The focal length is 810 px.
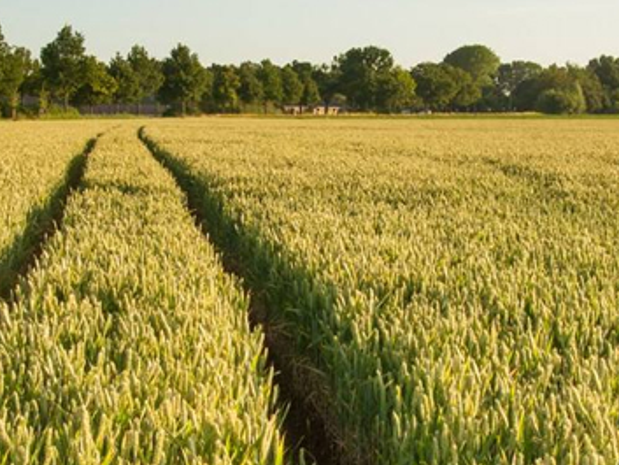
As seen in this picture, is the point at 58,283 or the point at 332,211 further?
the point at 332,211

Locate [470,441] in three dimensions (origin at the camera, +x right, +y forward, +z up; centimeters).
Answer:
(46, 228, -60)

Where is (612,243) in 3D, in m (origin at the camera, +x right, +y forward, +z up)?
(2.43, 6.32, -0.08)

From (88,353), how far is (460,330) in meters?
1.56

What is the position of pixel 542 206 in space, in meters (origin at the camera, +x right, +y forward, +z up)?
(2.64, 9.02, 0.30)

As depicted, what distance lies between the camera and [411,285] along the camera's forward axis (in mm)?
4692

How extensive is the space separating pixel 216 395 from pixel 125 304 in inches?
66.8

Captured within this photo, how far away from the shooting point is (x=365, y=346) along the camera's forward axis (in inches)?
132

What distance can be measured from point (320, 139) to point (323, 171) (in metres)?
15.3

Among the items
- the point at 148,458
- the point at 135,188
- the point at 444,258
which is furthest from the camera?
the point at 135,188

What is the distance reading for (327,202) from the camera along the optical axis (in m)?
9.55

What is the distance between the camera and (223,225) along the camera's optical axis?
9.21 metres

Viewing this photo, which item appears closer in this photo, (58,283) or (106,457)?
(106,457)

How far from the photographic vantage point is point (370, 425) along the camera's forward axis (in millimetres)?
3084

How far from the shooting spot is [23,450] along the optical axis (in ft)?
7.25

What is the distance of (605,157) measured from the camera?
18.9 meters

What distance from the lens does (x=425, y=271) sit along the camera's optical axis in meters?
4.81

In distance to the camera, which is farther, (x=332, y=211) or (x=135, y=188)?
(x=135, y=188)

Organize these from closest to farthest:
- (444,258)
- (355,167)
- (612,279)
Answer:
1. (612,279)
2. (444,258)
3. (355,167)

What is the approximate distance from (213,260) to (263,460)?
3.69 m

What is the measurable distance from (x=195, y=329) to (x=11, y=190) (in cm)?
741

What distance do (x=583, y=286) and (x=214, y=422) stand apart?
255 cm

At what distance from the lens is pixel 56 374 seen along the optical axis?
3.07 m
